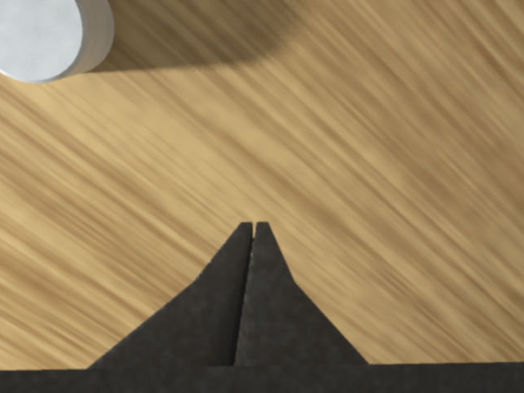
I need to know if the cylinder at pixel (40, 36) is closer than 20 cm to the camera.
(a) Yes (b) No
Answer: (a) Yes
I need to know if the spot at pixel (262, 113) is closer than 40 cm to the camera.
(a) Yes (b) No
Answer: (a) Yes
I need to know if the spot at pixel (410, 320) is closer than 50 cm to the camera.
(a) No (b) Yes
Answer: (b) Yes
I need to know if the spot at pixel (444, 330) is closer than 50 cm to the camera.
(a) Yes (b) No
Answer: (a) Yes
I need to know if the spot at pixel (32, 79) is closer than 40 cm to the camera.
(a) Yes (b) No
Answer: (a) Yes
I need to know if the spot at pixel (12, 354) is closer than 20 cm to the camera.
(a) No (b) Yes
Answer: (a) No
